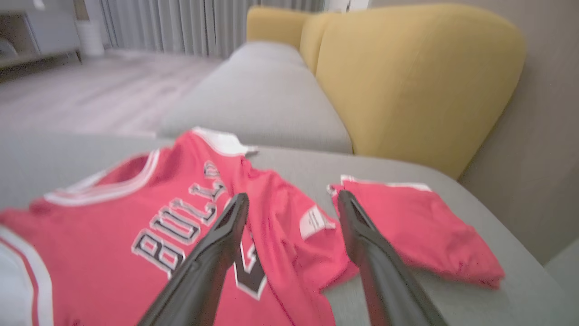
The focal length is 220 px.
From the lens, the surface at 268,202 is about 29.1cm away.
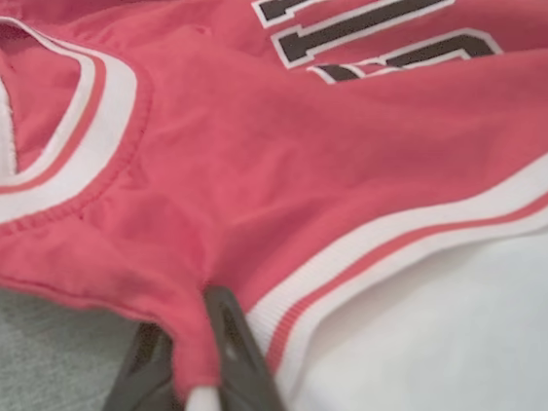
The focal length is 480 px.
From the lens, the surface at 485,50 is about 17.1cm away.
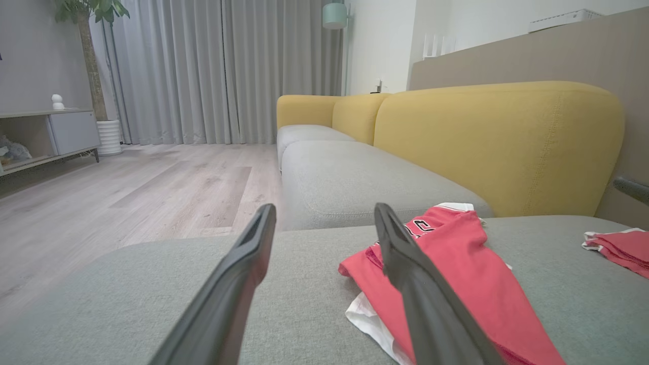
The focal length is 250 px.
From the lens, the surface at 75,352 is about 20.4cm away.
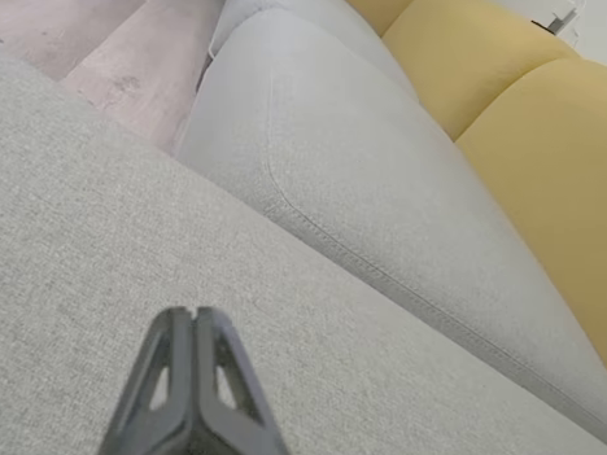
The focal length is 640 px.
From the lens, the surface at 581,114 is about 134.4cm away.
